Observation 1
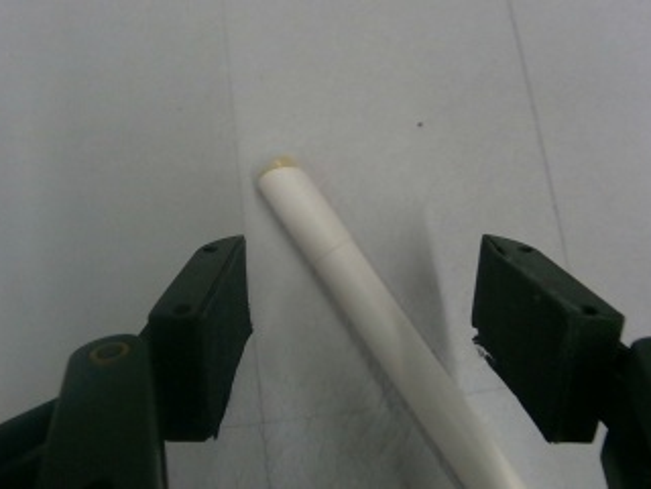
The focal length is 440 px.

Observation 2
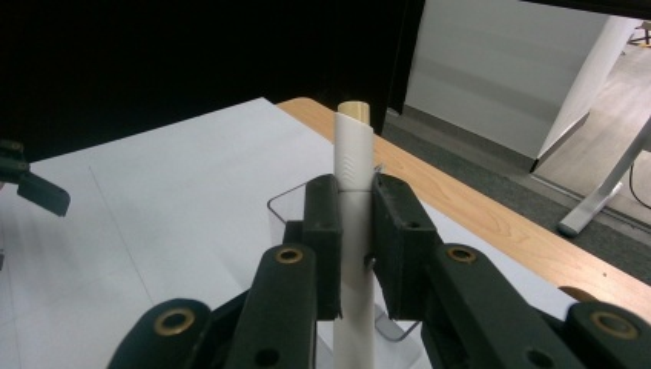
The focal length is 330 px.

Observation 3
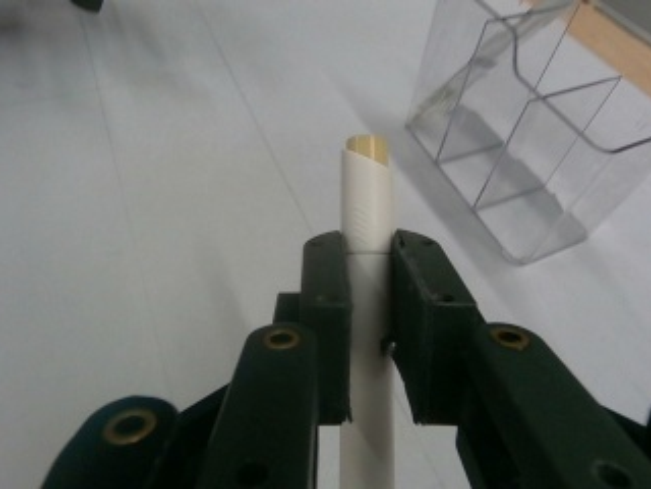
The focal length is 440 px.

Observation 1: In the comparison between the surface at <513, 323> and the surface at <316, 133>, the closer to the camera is the surface at <513, 323>.
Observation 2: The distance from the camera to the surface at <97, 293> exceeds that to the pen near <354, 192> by 200 millimetres.
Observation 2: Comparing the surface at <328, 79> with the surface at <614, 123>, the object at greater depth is the surface at <614, 123>.
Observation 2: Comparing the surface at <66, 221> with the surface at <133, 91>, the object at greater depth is the surface at <133, 91>.
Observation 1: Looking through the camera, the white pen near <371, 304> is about 112 millimetres away.
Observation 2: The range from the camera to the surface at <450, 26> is 1525 millimetres.
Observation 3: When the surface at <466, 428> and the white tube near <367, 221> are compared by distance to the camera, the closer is the surface at <466, 428>.
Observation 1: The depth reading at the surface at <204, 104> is 129 millimetres.
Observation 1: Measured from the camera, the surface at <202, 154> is 126 millimetres away.
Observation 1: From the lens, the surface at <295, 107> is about 131 millimetres away.
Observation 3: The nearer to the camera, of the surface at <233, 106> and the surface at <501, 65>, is the surface at <501, 65>.
